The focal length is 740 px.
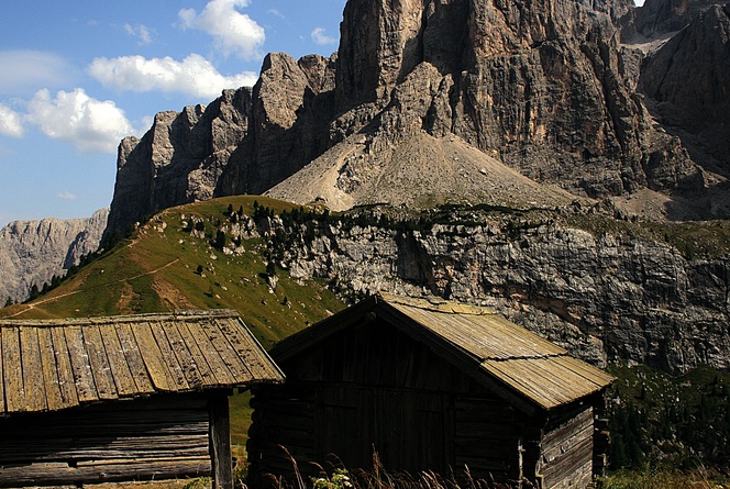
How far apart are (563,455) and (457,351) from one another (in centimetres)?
416

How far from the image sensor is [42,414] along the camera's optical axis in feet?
44.0

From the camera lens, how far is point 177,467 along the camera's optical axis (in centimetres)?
1431

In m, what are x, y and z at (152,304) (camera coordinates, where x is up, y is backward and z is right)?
(-6.49, -78.22, -22.74)

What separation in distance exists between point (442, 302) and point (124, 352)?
362 inches

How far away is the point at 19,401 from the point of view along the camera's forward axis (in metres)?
12.9

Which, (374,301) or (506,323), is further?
(506,323)

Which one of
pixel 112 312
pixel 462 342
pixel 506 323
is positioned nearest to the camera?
pixel 462 342

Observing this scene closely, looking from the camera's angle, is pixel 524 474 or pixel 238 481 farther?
pixel 238 481

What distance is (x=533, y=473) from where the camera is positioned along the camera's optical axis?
49.8ft

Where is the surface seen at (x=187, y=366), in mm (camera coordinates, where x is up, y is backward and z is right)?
(-2427, -14620, -3530)

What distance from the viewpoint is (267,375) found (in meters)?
14.9

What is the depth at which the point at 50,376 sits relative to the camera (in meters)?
13.6

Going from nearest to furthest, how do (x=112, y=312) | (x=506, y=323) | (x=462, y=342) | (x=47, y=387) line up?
(x=47, y=387) → (x=462, y=342) → (x=506, y=323) → (x=112, y=312)

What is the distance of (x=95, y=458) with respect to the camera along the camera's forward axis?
1372 centimetres

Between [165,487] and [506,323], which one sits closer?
[165,487]

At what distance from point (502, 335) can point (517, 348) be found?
4.02 feet

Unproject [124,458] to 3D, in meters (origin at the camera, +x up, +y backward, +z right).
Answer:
(-4.05, -13.94, -4.54)

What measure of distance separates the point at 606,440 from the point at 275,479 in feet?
29.0

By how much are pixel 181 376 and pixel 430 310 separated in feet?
22.0

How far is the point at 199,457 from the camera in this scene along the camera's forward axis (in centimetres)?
1454

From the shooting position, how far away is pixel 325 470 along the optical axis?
17.0 metres

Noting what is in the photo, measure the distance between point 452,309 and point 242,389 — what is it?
7298 mm
